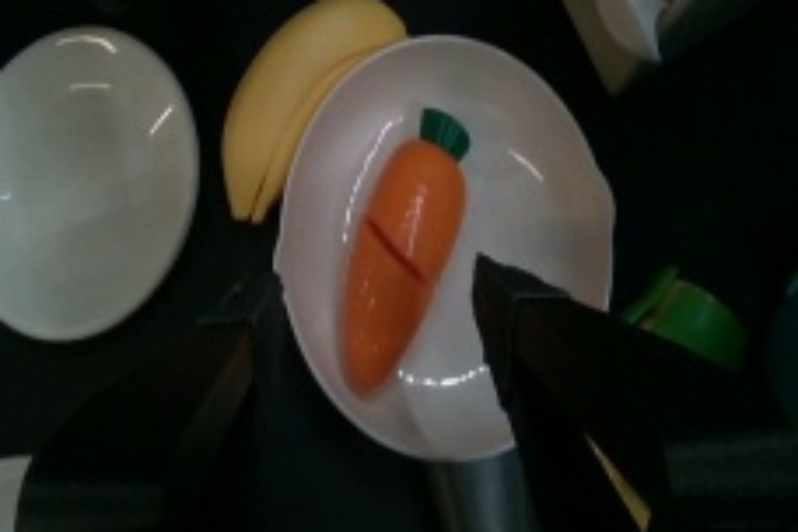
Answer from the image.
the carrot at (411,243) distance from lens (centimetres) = 19.5
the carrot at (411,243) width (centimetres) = 3.2
